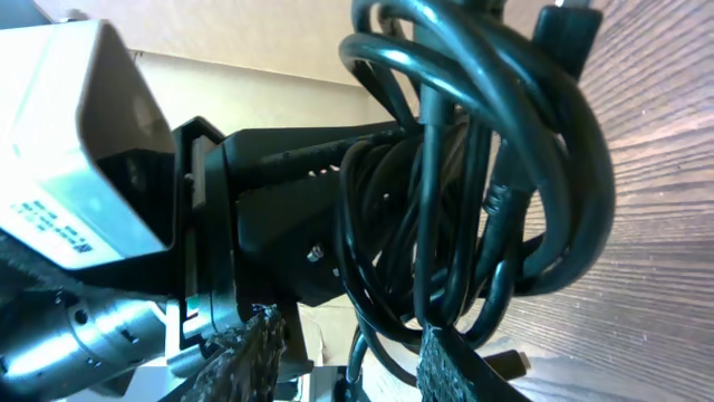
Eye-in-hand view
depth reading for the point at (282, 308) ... 0.13 m.
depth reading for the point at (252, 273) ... 0.11 m.
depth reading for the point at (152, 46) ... 0.86 m.
